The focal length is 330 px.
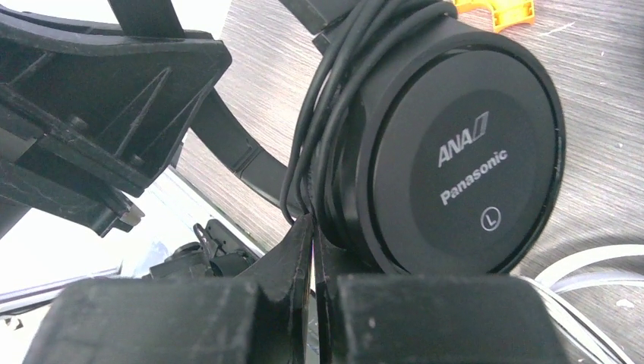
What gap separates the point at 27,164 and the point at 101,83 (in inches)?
1.55

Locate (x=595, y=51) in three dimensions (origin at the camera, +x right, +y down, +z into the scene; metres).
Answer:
(0.236, -0.114, 0.276)

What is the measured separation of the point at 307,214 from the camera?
5.23 inches

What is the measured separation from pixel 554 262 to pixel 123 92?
33.2cm

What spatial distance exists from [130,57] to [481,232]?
0.146 metres

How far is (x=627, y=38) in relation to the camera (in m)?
0.265

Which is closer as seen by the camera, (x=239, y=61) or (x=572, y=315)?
(x=572, y=315)

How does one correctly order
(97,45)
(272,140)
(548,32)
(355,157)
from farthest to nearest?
(272,140) > (548,32) > (97,45) > (355,157)

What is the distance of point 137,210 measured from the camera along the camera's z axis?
13.6 cm

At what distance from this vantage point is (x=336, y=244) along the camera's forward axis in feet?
0.363

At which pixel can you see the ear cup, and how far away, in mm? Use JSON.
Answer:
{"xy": [463, 167], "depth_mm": 102}

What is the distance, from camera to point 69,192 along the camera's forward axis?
115mm

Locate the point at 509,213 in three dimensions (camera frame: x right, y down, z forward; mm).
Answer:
(67, 10, 113)

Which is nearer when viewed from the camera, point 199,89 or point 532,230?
point 532,230

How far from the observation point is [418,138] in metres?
0.093

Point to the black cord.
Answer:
[326,98]

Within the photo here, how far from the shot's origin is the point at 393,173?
9.3cm

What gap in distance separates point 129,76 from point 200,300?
0.130 metres

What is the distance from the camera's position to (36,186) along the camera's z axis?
105mm
